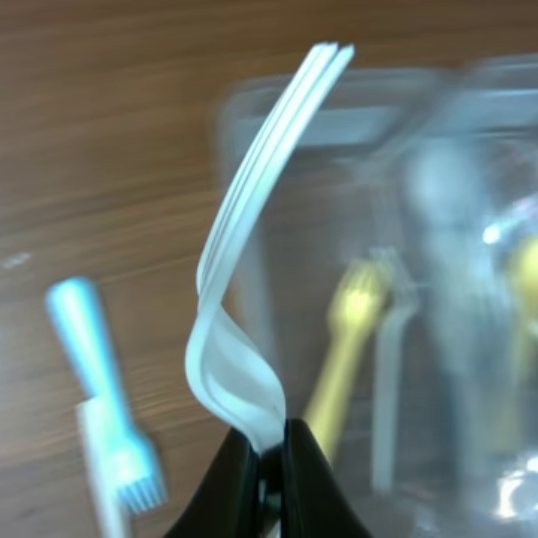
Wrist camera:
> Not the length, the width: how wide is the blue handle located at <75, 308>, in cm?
2.7 centimeters
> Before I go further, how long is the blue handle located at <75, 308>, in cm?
10.3 centimeters
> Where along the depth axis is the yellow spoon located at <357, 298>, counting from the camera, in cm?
34.9 centimeters
